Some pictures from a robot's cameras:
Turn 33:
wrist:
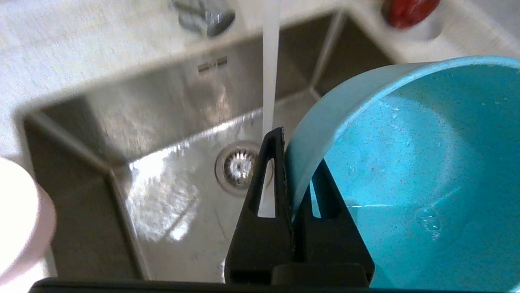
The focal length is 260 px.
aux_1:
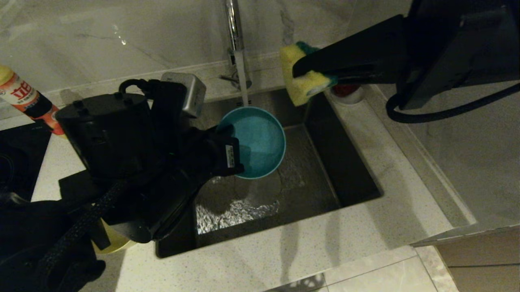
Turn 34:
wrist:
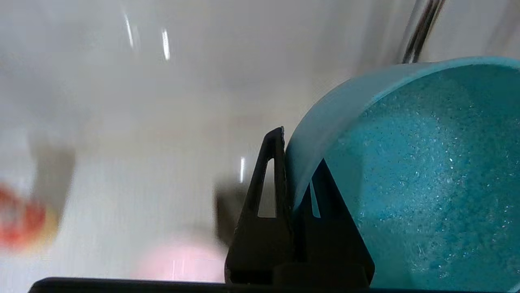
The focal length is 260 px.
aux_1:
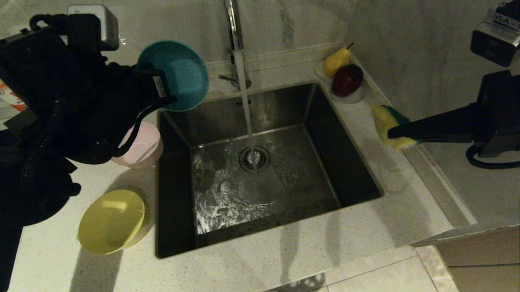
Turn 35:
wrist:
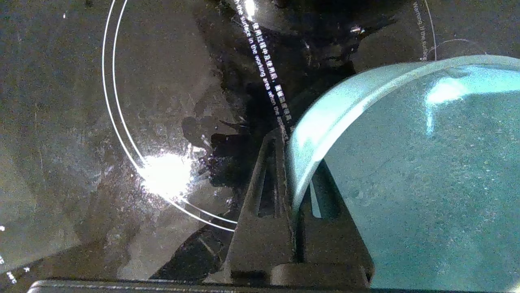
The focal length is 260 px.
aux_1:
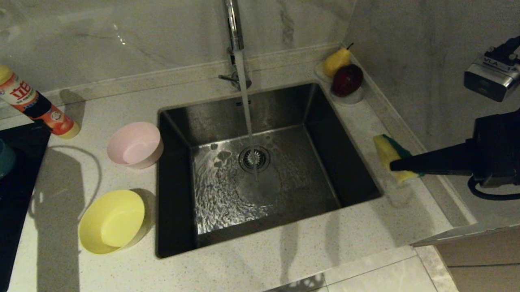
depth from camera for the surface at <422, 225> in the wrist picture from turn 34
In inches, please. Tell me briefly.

About 6.3 in.

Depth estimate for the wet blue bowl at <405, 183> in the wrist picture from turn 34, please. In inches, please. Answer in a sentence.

It's roughly 6.3 in from the lens.

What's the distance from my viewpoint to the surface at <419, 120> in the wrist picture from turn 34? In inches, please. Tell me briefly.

5.7 in.

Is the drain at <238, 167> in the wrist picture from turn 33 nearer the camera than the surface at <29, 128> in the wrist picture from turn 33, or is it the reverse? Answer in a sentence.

It looks like the surface at <29, 128> in the wrist picture from turn 33 is nearer.

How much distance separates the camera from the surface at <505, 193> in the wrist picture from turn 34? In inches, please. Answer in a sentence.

I'd say 5.6 in.

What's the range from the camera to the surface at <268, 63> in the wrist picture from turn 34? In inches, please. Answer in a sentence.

I'd estimate 16.3 in.

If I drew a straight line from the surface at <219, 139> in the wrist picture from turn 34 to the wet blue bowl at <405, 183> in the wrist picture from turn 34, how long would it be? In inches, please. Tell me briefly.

roughly 12.1 in

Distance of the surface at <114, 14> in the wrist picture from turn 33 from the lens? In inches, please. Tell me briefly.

Somewhere near 16.0 in.

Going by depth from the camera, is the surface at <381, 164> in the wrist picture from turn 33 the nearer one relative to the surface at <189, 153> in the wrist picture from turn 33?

Yes

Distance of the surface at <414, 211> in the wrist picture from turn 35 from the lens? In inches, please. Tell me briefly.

Close to 6.3 in.

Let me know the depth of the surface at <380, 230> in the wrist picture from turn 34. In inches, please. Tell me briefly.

Depth: 6.4 in.

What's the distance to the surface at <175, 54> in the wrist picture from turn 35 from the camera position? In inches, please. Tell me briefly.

About 7.0 in from the camera.

